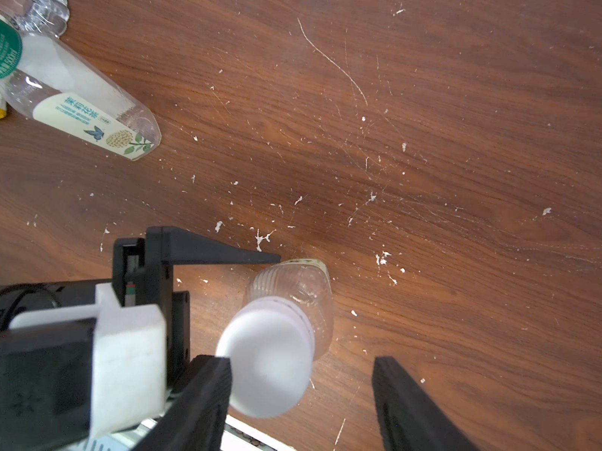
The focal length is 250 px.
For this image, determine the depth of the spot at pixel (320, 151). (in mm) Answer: 322
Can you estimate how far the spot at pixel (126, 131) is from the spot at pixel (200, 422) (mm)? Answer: 318
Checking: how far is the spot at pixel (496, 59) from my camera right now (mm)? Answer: 322
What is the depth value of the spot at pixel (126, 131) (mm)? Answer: 284
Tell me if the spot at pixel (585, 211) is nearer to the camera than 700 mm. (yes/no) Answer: yes
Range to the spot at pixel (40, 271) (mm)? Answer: 328
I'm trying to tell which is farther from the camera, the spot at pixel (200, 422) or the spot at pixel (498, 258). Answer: spot at pixel (498, 258)
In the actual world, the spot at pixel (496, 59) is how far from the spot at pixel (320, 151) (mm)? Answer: 237
